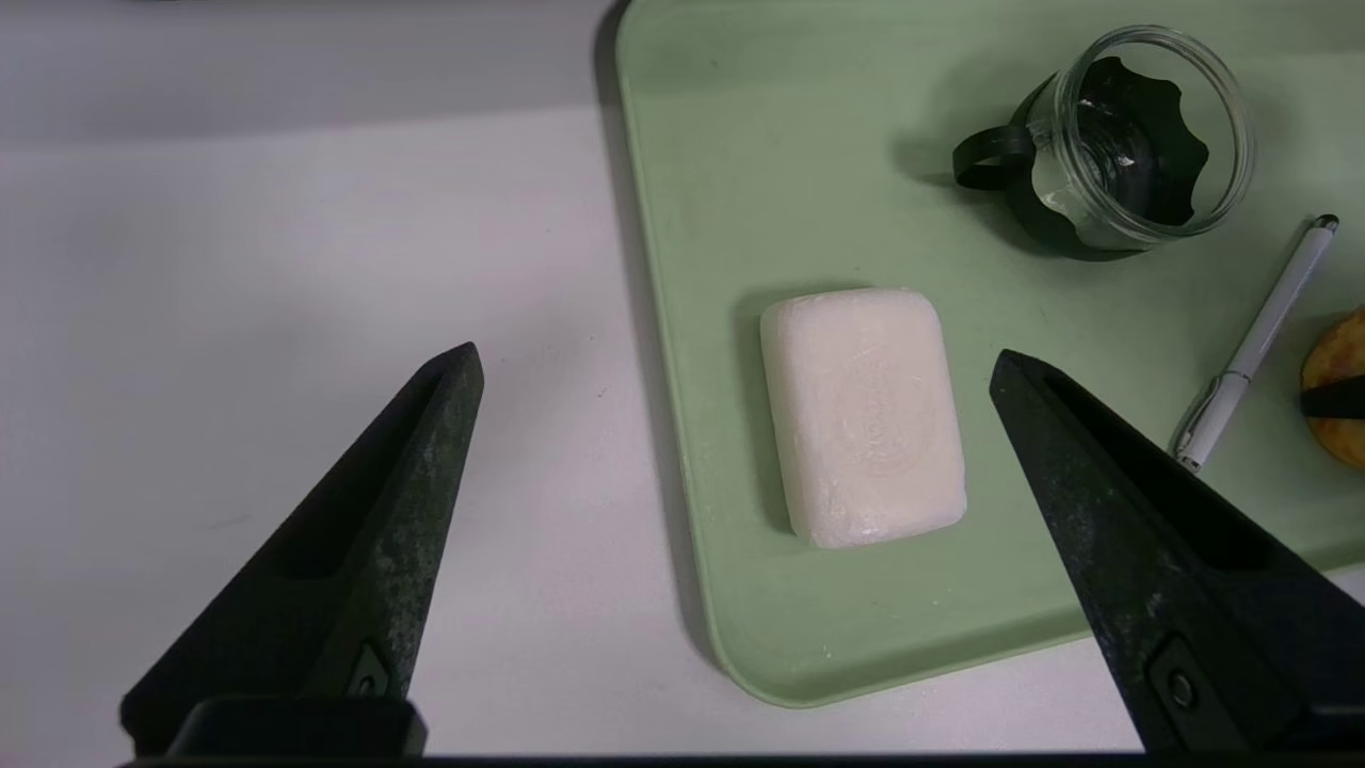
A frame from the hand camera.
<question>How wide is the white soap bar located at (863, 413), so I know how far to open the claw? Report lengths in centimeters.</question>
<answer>6.3 centimeters or so.</answer>
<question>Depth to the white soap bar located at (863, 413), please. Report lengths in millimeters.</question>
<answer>Estimated at 230 millimeters.</answer>
